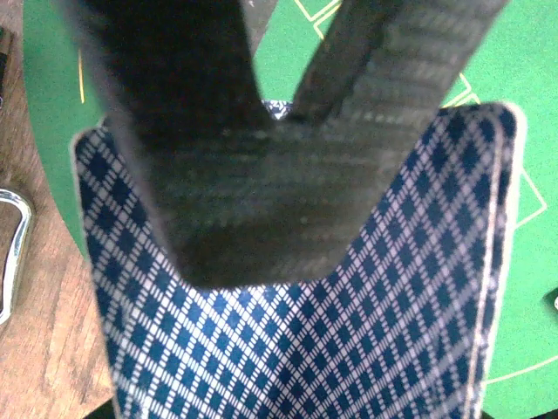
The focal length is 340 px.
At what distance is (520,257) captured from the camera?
22.3 cm

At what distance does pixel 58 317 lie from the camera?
0.809 ft

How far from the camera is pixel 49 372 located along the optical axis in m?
0.254

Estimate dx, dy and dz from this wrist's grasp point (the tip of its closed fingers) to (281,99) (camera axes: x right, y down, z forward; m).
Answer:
(-0.001, -0.105, 0.118)

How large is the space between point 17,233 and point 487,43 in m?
0.323

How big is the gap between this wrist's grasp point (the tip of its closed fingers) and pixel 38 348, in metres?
0.249

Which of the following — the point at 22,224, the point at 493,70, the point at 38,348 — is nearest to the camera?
the point at 493,70

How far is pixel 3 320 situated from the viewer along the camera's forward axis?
239mm

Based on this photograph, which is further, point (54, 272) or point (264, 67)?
point (54, 272)

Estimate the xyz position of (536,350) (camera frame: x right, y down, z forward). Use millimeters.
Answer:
(175, 95, 232)

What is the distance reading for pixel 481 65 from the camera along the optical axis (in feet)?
0.671

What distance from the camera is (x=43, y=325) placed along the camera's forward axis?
24.8 centimetres

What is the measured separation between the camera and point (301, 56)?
0.208 meters

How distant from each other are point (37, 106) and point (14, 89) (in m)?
0.019

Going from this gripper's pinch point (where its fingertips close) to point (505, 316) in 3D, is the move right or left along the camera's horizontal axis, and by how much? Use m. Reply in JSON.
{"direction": "right", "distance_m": 0.151}

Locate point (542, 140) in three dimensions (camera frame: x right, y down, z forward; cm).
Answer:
(16.2, -4.5, 21.0)

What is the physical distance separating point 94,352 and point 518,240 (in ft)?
1.006

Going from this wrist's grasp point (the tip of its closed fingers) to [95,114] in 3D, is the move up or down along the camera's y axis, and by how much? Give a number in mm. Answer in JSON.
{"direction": "up", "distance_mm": 98}

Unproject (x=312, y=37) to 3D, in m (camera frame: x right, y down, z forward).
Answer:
(0.018, -0.106, 0.206)

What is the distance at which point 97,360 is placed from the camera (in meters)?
0.251

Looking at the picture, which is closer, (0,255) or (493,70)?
(493,70)

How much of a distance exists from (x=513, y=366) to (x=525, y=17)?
0.226m

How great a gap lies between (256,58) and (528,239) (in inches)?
8.26

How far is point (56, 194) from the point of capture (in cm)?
23.0

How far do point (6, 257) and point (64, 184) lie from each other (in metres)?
0.064

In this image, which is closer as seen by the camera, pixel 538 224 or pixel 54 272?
pixel 538 224

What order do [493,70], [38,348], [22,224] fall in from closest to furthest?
[493,70] → [22,224] → [38,348]
